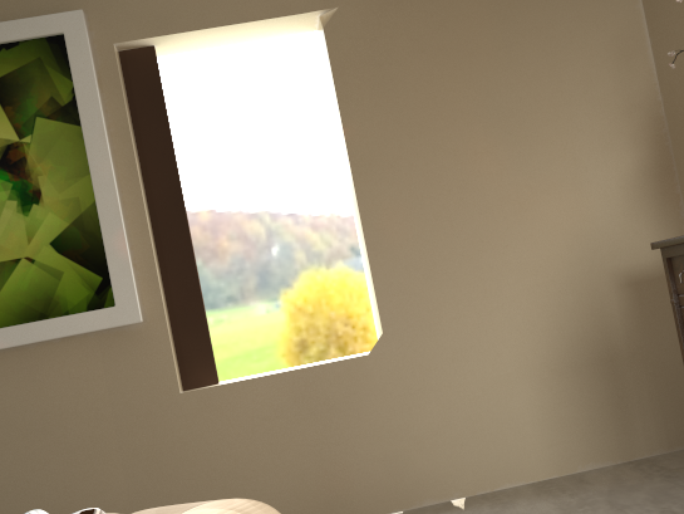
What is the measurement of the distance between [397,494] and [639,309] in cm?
119

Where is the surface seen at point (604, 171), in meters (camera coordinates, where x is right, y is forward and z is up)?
(1.04, 4.33, 0.34)

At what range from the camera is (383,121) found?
4.30 meters

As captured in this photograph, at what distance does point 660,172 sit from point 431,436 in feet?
4.53

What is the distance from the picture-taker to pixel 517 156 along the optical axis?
14.2 ft

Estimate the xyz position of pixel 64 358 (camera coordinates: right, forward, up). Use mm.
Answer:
(-1021, 4181, -376)

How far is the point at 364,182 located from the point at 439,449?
1061 millimetres

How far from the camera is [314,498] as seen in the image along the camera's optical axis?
13.8ft

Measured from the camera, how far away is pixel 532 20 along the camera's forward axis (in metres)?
4.35

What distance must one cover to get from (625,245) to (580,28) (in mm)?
878

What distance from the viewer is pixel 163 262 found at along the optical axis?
4334mm

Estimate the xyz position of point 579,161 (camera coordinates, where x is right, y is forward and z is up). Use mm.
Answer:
(934, 4329, 376)

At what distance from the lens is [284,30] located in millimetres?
4509

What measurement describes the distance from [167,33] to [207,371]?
1.29m

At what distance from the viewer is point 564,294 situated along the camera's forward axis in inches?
169

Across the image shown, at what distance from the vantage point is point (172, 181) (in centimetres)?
436

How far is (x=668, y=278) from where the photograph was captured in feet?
11.0

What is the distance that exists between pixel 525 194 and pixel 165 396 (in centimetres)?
158
